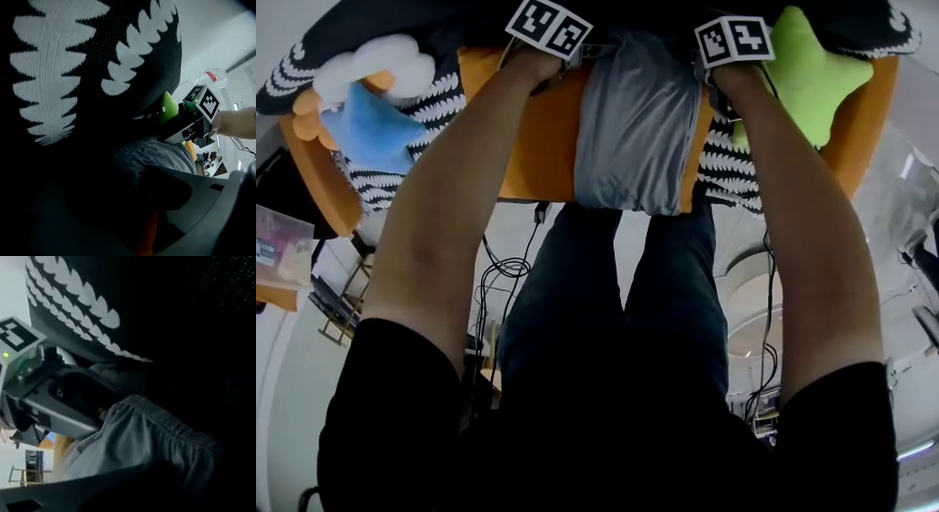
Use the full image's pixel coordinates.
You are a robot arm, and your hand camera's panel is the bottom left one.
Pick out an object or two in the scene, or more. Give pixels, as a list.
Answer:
- waistband (169, 422)

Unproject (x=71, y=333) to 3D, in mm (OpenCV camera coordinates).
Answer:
(-113, -94, 326)

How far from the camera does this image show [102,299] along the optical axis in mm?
147

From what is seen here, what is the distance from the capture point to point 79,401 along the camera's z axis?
0.774 ft

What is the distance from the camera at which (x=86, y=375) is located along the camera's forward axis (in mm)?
243

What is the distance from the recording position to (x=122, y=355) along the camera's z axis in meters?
0.283

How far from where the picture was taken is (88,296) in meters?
0.157

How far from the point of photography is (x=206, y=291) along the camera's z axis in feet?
0.248

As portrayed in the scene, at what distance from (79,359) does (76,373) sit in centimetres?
33.7

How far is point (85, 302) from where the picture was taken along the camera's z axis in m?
0.172

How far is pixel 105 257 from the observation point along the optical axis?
98 millimetres

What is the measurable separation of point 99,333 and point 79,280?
96mm

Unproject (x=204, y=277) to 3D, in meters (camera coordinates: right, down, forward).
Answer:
(0.035, -0.059, 0.069)
